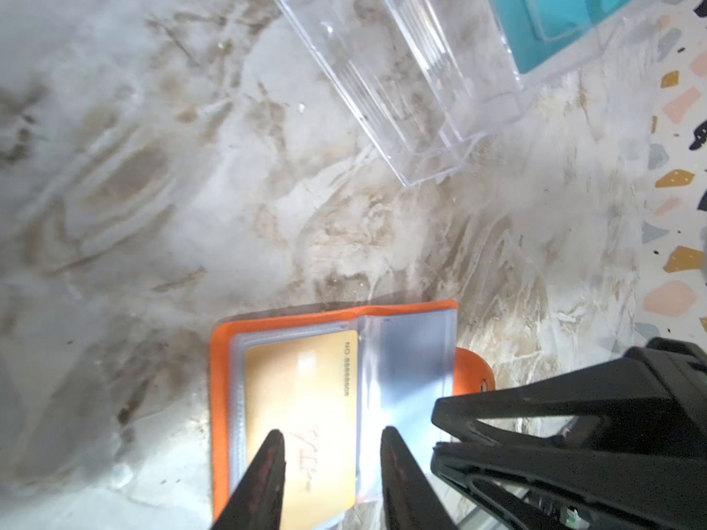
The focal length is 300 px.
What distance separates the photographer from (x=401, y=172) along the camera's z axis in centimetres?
17.2

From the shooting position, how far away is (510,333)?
261 mm

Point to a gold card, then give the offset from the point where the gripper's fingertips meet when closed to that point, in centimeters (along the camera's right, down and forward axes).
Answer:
(304, 390), offset (-1.4, -0.3, 3.7)

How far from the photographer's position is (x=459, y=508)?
0.762ft

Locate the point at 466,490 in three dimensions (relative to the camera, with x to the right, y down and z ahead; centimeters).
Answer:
(4.5, 8.4, 11.8)

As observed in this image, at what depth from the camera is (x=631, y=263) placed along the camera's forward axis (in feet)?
1.54

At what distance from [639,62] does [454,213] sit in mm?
421

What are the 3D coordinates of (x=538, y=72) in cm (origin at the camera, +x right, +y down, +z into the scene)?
(8.6, -8.4, 15.1)

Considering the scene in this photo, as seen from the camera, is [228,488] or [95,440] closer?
[95,440]

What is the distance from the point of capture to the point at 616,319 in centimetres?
44.4

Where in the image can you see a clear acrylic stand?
(419, 92)

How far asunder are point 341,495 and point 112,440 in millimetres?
104

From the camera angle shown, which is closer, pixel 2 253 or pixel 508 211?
pixel 2 253

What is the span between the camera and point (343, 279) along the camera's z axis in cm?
15.2

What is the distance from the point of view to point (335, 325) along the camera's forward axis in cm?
13.9

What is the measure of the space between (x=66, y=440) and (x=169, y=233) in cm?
7.1

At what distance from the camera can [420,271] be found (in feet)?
0.61

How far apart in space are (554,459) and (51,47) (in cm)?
19.8

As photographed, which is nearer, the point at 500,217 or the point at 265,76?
the point at 265,76
